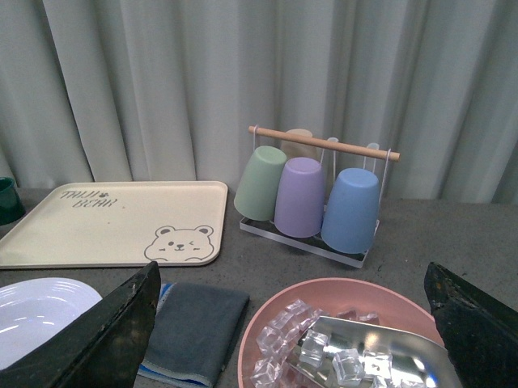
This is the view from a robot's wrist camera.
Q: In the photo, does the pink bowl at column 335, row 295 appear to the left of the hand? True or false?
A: false
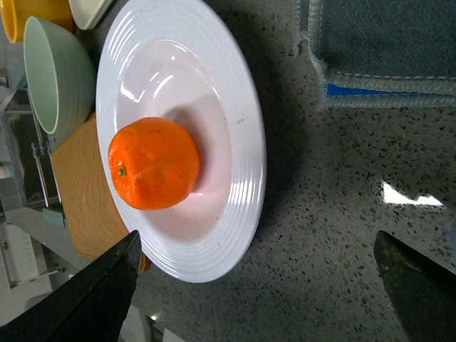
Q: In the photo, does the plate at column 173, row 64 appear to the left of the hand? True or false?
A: true
